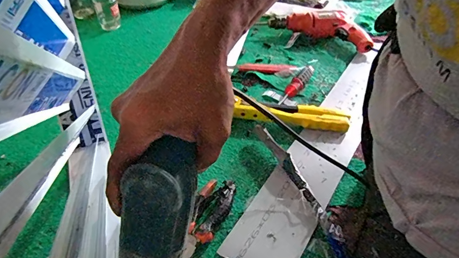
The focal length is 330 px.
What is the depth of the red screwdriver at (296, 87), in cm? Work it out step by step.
Opposite edges: (309, 65), (280, 104)
Physical size parallel to the image plane ~ 10.8 cm
Apparent size = sqrt((309 - 280)**2 + (104 - 65)**2) = 49 px
Depth = focal length * physical size / apparent size = 330 * 10.8 / 49 = 72.7 cm
